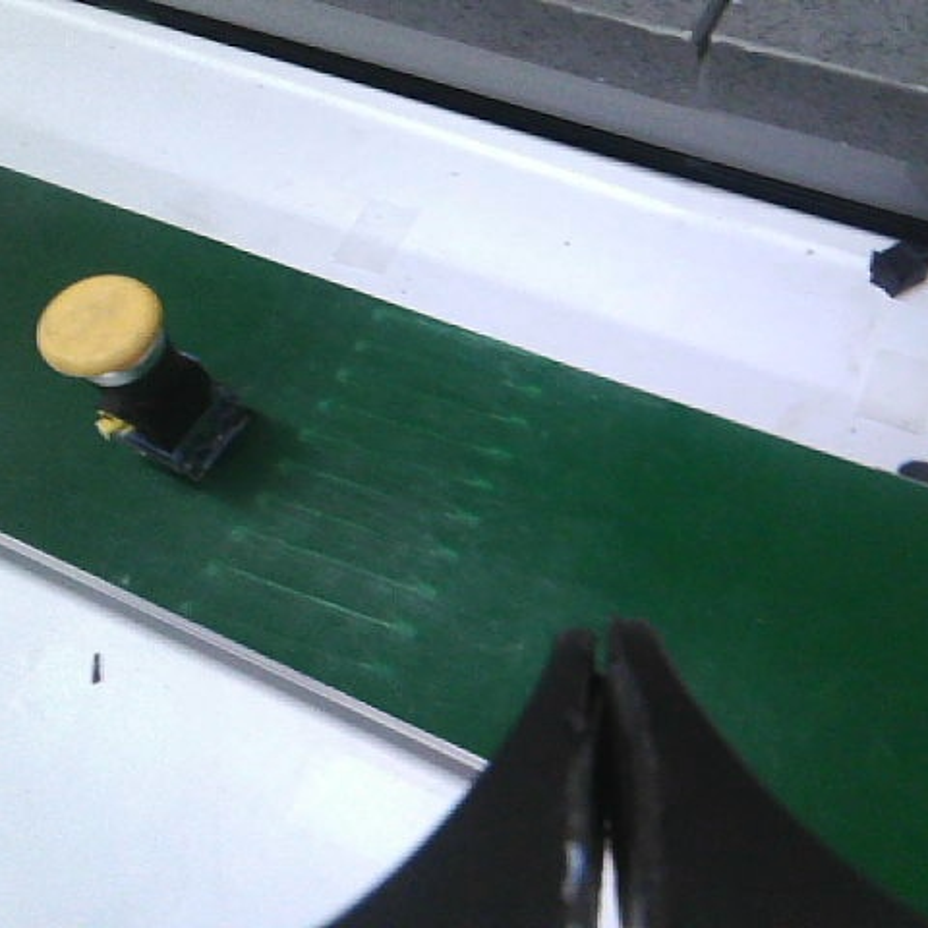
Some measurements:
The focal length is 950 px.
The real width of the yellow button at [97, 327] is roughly 4 centimetres.
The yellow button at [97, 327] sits 30 centimetres from the camera.
